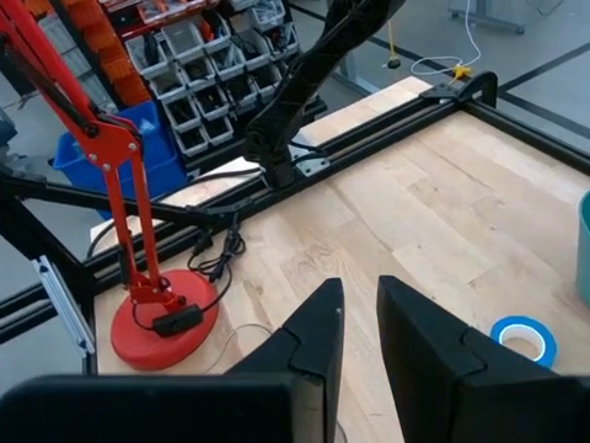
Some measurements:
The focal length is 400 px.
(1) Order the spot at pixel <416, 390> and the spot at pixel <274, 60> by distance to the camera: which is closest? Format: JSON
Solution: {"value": "spot at pixel <416, 390>"}
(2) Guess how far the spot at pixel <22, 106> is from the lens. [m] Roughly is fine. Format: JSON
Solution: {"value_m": 4.16}
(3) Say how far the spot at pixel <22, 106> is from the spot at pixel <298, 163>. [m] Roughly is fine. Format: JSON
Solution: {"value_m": 4.54}
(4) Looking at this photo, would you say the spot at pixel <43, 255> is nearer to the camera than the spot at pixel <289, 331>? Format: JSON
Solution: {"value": false}
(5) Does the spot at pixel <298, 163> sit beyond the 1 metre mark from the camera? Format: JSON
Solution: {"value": false}
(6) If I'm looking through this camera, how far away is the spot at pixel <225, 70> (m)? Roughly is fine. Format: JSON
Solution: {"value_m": 2.13}
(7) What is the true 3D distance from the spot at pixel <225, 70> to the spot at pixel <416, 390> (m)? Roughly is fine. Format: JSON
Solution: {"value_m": 2.25}
